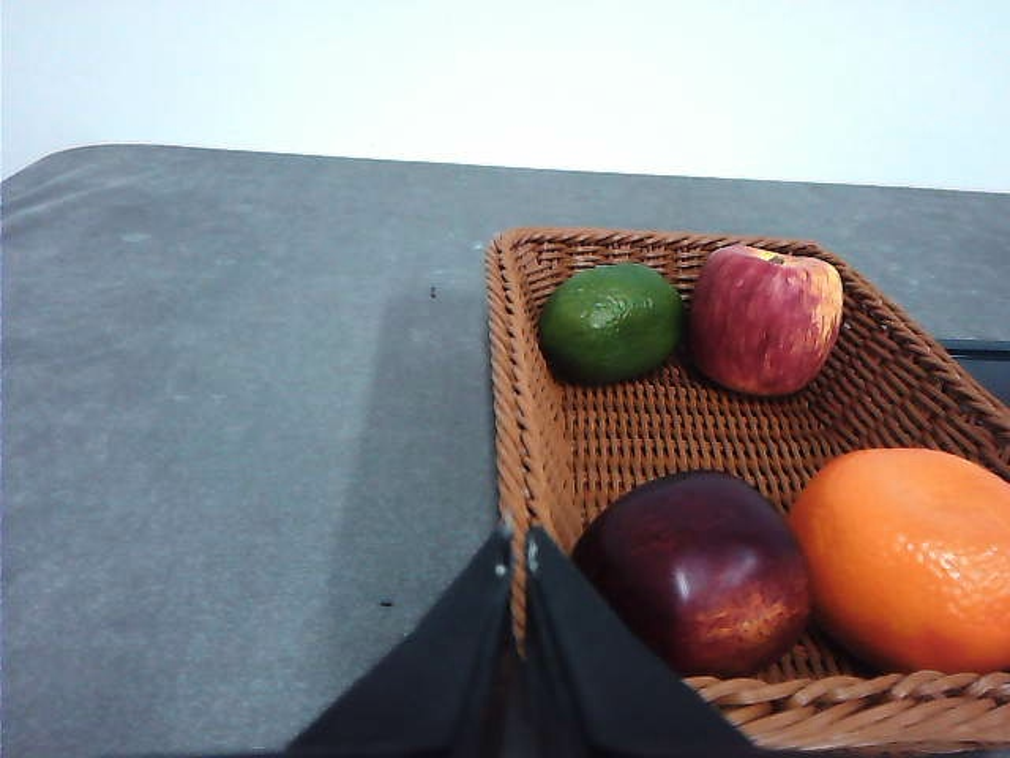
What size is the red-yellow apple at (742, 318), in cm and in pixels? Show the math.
Real size ≈ 6.8 cm
Edge pixels: (691, 309), (837, 335)
Size in pixels = sqrt((837 - 691)^2 + (335 - 309)^2) = 148 px
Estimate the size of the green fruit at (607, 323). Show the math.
Real size ≈ 7.2 cm
Edge pixels: (541, 333), (683, 313)
Size in pixels = sqrt((683 - 541)^2 + (333 - 313)^2) = 143 px
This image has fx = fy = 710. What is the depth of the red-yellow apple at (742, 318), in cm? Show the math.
Depth = focal length * real size / size in pixels = 710 * 6.8 / 148 = 32.6 cm
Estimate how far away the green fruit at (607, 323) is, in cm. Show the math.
Depth = focal length * real size / size in pixels = 710 * 7.2 / 143 = 35.7 cm
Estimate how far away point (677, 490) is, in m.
0.213
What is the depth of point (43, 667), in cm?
22.6
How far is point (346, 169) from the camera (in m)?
0.672
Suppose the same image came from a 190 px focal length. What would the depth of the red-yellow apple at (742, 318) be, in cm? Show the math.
Depth = focal length * real size / size in pixels = 190 * 6.8 / 148 = 8.7 cm
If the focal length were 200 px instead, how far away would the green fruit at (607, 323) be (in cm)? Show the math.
Depth = focal length * real size / size in pixels = 200 * 7.2 / 143 = 10.1 cm
